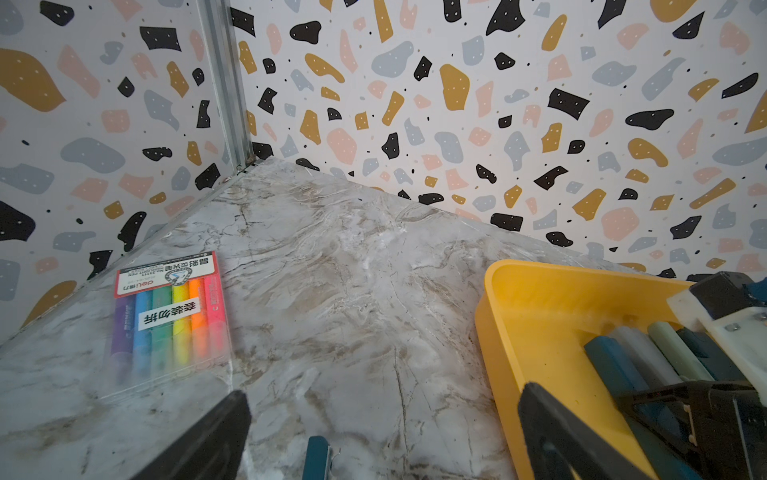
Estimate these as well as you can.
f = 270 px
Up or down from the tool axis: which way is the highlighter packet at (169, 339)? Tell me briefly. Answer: Shift down.
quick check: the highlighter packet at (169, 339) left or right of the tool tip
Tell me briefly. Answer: Left!
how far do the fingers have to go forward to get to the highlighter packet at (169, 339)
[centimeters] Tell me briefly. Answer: Roughly 12.3 cm.
